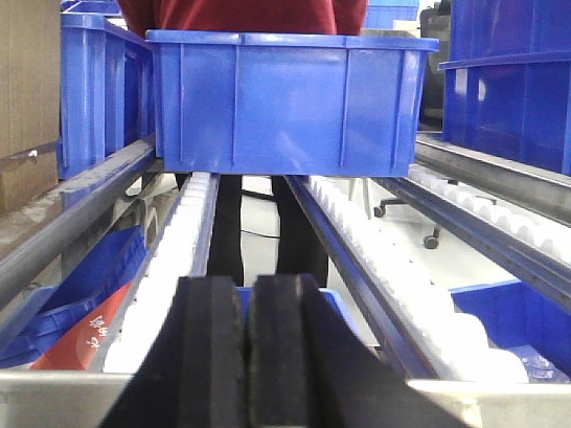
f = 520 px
Width of the blue plastic bin greater than 43cm?
Answer: No
Please, the length of the blue plastic bin, in centimetres? Roughly is fine. Tell me briefly.
Answer: A ruler laid along the blue plastic bin would read about 33cm.
